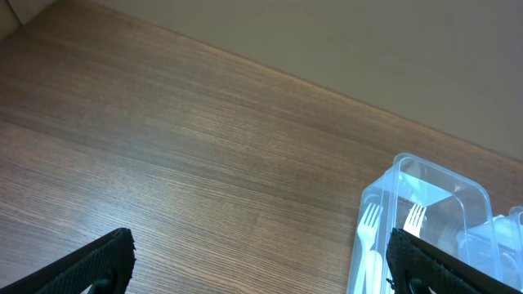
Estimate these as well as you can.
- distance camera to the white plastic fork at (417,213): 16.3 in
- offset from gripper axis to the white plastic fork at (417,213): right: 9.6 in and down: 8.0 in
